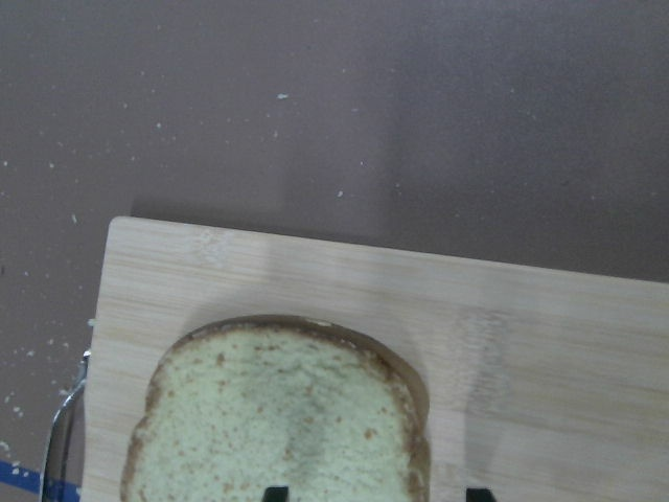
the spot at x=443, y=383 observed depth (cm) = 17.7
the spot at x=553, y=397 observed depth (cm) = 16.8
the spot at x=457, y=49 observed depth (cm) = 19.6
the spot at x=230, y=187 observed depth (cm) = 21.7
